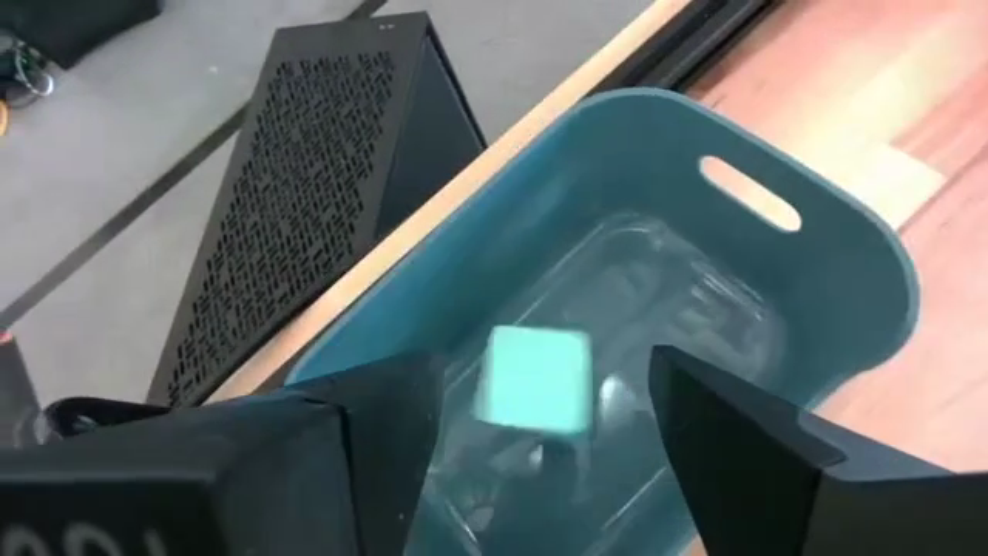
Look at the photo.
how far away is the light cyan block from the camera in this shot
(Unit: centimeters)
14.9 centimeters

Measured side to side, is the light cyan block larger than 7 centimeters? True or false?
false

